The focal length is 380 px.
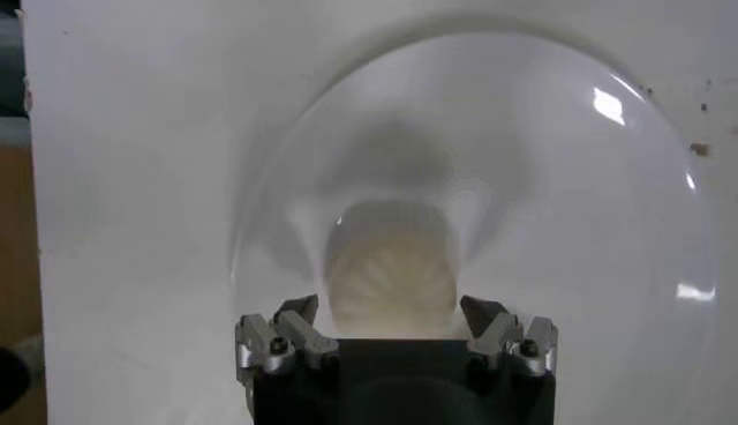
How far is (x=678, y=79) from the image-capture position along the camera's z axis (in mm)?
273

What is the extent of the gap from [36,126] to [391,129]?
21.6 cm

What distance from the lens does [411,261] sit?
0.862 ft

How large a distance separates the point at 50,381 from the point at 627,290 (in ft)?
1.334

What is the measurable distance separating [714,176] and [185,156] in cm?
37.7

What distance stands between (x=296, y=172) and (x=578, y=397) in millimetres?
270

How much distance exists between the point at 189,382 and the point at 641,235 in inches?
13.28

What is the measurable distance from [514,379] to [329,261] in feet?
0.453

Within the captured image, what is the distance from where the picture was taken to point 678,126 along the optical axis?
0.277 metres

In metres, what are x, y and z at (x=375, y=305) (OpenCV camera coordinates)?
(0.001, 0.061, 0.263)

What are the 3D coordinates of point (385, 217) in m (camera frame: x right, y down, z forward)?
(0.008, 0.000, 0.255)

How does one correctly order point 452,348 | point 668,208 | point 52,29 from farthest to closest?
1. point 668,208
2. point 52,29
3. point 452,348

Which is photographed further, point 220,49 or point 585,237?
point 585,237

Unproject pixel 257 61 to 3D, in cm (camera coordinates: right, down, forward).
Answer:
(-7.3, -9.8, 24.0)

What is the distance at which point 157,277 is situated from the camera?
0.805 feet

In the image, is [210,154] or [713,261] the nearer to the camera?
[210,154]

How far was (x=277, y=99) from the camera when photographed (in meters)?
0.244

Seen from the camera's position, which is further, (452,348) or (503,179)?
(503,179)

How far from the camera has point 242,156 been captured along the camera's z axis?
0.244m

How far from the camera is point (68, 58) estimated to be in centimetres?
22.9

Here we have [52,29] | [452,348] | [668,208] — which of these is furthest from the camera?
[668,208]

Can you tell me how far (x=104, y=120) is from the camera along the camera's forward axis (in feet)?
0.768

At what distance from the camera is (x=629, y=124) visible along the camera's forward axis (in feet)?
0.861
